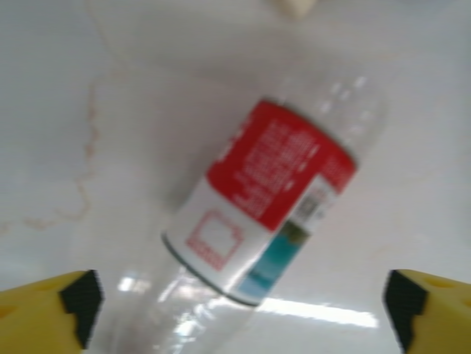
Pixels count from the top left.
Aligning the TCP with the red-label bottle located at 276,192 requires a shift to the right.
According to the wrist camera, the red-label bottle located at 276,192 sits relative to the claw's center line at 0.9 centimetres up.
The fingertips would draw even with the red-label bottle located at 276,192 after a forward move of 4.5 centimetres.
